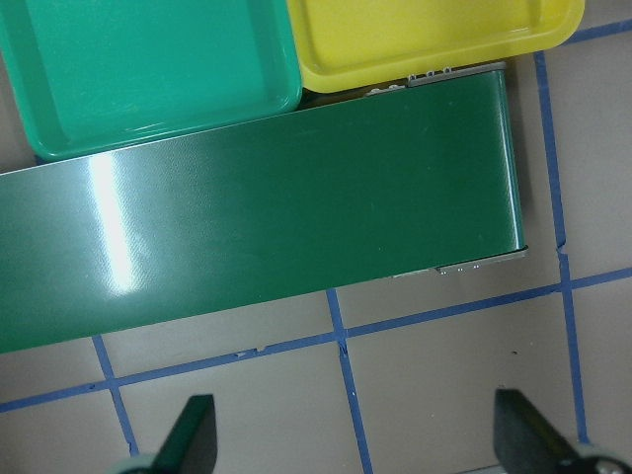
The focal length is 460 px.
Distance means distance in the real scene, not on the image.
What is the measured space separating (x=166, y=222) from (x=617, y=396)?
50.9 cm

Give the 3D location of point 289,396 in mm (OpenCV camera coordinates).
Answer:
(-30, 170, 493)

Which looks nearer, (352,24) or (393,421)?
(352,24)

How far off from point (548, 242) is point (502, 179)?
12.8 cm

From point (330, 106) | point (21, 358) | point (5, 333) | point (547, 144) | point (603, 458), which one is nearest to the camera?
point (603, 458)

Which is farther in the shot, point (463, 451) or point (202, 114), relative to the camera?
point (463, 451)

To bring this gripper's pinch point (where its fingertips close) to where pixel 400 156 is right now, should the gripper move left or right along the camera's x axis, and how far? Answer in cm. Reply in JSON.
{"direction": "right", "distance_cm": 5.6}

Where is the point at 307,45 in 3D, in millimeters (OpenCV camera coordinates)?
(-9, -176, 418)

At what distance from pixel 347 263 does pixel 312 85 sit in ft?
0.523

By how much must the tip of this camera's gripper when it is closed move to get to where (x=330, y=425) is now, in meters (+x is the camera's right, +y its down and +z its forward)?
(0.002, 0.146, 0.341)

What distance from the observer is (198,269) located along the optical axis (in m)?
0.389

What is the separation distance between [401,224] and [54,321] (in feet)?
1.010

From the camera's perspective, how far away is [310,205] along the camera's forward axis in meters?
0.382

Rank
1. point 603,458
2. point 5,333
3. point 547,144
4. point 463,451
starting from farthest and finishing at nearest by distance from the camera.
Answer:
point 463,451
point 547,144
point 5,333
point 603,458

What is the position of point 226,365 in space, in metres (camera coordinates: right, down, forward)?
(-0.096, 0.135, 0.485)

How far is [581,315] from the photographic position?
48.2cm

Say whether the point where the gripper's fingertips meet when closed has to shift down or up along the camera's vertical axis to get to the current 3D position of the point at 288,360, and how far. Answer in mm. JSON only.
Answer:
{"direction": "down", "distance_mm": 72}

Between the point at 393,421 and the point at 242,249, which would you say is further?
the point at 393,421

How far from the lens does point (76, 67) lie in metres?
0.423

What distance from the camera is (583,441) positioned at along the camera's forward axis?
514mm

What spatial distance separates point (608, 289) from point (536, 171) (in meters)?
0.151

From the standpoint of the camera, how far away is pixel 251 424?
0.499 m

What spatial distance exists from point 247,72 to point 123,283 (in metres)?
0.219

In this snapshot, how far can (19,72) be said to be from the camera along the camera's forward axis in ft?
1.331

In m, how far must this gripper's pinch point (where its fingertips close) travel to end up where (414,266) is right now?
0.243

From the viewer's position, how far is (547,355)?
1.608ft

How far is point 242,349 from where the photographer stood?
482 millimetres
